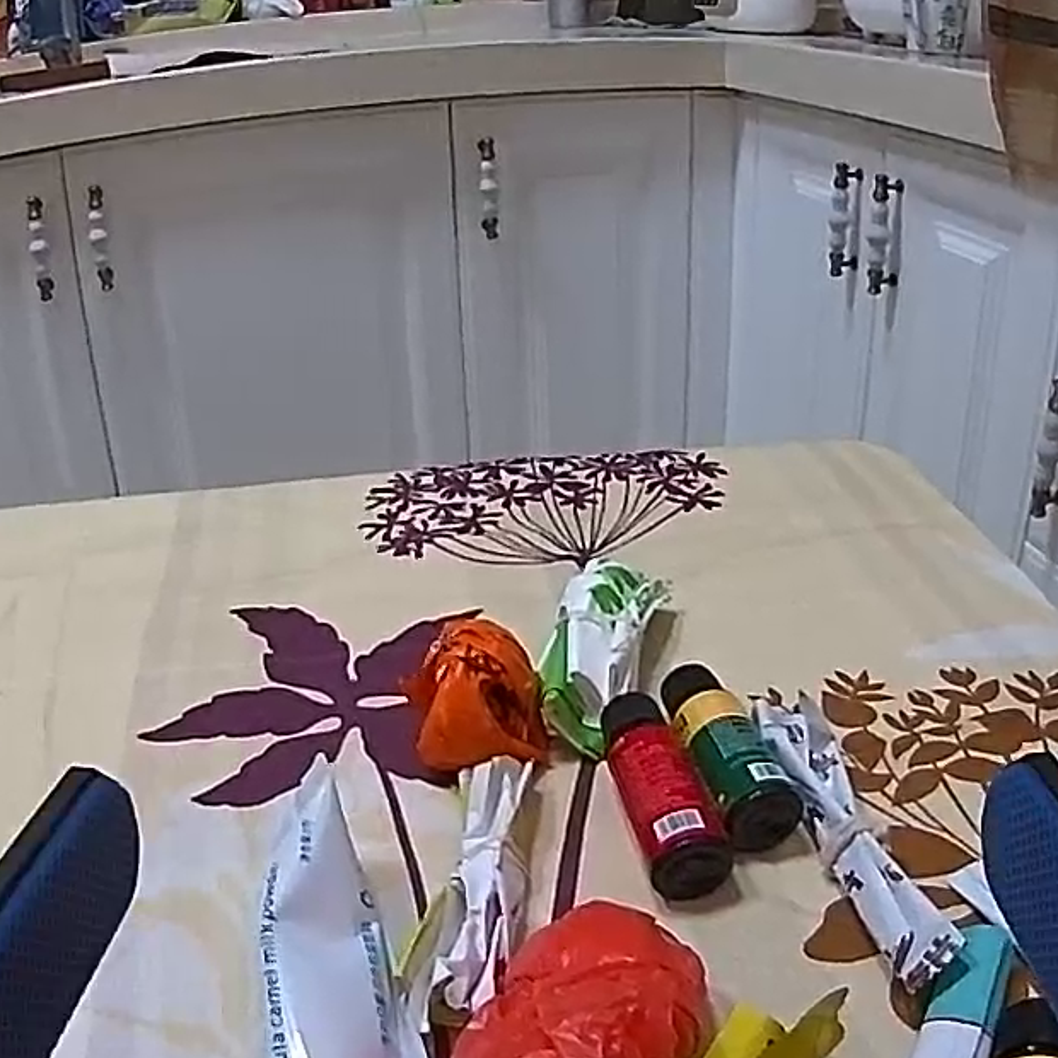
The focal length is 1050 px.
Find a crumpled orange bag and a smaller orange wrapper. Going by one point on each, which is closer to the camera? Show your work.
Crumpled orange bag: pixel (569, 1046), depth ≈ 16.0 cm
Smaller orange wrapper: pixel (475, 698), depth ≈ 30.1 cm
Compare the depths: 16.0 < 30.1
Closer to the camera: crumpled orange bag
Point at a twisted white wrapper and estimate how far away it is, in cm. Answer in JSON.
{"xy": [857, 842], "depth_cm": 26.5}
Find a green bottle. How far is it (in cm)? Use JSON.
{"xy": [731, 753], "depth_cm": 29.1}
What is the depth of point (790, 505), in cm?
46.7
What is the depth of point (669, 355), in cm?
134.1
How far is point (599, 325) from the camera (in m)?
1.292
